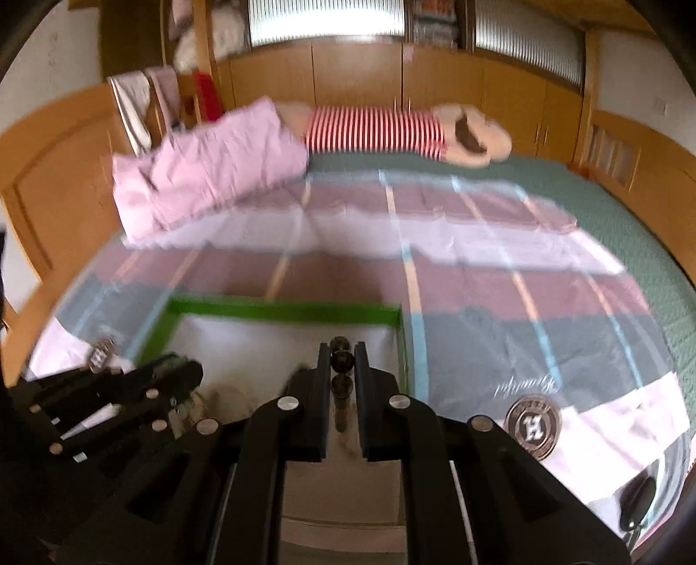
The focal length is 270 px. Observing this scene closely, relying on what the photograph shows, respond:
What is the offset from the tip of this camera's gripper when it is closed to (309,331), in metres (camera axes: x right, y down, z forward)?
(-0.039, 0.018, 0.163)

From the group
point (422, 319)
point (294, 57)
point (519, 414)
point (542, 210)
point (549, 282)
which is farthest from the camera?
point (294, 57)

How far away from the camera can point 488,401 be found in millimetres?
242

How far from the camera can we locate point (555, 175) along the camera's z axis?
822 millimetres

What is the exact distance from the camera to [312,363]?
294mm

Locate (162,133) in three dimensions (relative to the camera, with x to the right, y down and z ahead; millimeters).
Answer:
(-616, -508, 647)

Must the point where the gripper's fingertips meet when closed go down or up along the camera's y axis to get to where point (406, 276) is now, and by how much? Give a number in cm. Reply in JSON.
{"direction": "up", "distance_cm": 4.7}

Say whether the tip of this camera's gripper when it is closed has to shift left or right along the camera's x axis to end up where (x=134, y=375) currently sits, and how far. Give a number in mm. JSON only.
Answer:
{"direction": "left", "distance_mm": 113}

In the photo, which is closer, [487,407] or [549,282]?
[487,407]

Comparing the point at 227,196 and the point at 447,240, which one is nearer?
the point at 447,240

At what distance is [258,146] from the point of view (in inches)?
23.89

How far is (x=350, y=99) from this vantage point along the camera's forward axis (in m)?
0.97

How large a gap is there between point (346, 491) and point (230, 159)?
0.69 metres

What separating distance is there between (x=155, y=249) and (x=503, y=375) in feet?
2.22

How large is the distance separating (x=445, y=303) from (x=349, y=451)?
0.23 m

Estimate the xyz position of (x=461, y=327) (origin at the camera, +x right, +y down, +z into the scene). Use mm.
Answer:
(151, 57, 319)

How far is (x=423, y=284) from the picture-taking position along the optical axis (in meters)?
0.38

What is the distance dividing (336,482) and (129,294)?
18.58 inches

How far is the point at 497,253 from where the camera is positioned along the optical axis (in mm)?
430

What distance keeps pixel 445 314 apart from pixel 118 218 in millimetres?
813

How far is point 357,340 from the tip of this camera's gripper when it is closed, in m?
0.17

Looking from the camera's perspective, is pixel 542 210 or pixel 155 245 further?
pixel 542 210

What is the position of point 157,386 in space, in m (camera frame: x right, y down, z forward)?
(-0.095, 0.053, 0.104)

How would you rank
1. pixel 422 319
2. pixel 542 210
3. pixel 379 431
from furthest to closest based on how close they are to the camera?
pixel 542 210
pixel 422 319
pixel 379 431

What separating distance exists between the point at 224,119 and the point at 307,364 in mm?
740

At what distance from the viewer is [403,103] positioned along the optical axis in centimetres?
96.4

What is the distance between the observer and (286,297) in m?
0.37
